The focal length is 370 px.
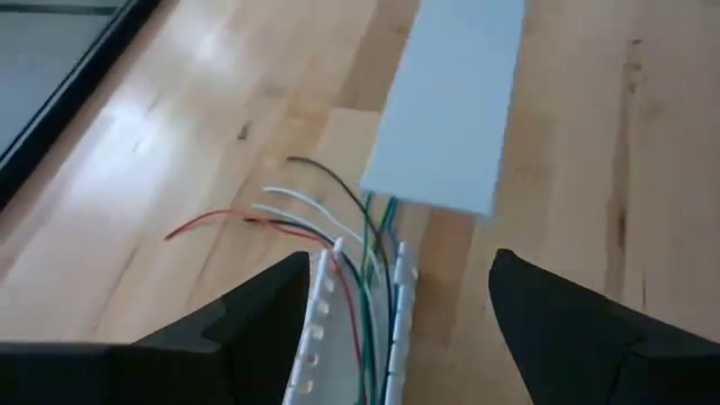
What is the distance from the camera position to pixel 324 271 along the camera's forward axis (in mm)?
239

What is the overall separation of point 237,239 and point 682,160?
11.88 inches

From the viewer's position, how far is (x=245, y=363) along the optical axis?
6.5 cm

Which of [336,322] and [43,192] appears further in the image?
[43,192]

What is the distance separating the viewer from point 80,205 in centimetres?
31.1

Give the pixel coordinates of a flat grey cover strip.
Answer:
(450,101)

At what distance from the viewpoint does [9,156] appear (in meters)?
0.332

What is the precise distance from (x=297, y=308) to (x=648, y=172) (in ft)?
0.808

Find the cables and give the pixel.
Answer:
(366, 242)

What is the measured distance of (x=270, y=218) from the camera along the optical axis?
26.8 cm

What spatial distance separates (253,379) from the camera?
0.068m

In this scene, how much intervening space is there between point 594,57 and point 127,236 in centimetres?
39.0

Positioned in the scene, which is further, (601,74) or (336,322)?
(601,74)

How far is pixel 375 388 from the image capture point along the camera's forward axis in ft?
0.667

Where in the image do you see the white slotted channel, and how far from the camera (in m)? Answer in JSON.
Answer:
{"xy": [321, 338], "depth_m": 0.222}

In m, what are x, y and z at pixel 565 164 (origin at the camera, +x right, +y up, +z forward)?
(0.136, 0.028, 0.243)

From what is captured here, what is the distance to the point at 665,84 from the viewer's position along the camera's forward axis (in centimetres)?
25.5

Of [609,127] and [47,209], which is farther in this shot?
[47,209]

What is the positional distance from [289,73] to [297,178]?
116 millimetres

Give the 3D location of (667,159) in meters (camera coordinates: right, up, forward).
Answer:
(0.196, 0.030, 0.232)
